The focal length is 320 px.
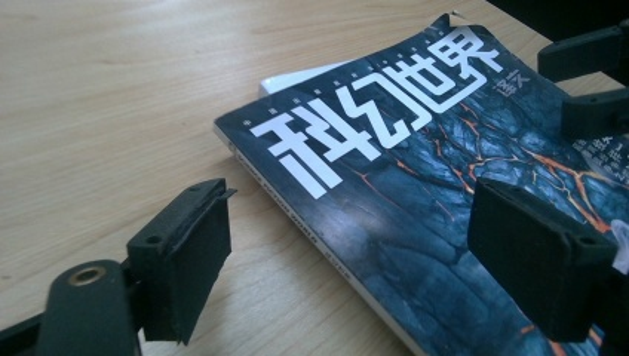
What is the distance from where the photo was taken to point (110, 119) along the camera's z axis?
14.9 cm

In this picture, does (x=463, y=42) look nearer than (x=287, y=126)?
No

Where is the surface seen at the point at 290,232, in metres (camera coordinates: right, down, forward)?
(-0.011, 0.023, 0.136)

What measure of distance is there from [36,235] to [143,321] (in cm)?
8.2

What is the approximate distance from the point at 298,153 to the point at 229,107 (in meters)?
0.063

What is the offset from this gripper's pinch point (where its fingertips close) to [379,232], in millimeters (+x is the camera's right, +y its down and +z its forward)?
(13, 12, 4)

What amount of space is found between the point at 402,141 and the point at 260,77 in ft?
0.308

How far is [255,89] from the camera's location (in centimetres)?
18.3

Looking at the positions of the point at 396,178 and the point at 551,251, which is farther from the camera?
the point at 396,178

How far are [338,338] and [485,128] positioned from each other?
0.128m

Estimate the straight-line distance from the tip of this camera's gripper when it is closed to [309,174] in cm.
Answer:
1.9

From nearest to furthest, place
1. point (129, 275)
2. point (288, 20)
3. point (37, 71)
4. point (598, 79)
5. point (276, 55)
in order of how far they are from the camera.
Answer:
point (129, 275)
point (37, 71)
point (276, 55)
point (288, 20)
point (598, 79)

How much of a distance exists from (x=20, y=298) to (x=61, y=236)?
2.2 cm

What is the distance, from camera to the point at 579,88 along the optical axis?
274mm

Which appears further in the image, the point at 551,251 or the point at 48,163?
the point at 48,163

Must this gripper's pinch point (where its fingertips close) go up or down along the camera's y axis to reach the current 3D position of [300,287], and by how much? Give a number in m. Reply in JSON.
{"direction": "down", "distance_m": 0.034}

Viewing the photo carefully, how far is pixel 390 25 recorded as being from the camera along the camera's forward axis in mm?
264

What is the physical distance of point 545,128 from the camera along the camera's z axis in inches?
7.02

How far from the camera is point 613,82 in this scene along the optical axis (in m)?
0.289

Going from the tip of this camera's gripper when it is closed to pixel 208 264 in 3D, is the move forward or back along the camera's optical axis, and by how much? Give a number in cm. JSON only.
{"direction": "back", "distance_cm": 3.2}

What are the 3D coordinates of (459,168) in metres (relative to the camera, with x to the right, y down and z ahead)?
(0.065, -0.004, 0.146)

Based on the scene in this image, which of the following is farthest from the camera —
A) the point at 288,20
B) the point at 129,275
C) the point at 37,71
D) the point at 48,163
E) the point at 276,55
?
the point at 288,20

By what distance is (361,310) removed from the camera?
0.123m

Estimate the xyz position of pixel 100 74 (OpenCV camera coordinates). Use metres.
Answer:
(-0.111, -0.053, 0.164)

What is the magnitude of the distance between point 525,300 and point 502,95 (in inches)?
6.00

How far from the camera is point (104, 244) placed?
117 mm

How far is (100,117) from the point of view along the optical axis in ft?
0.487
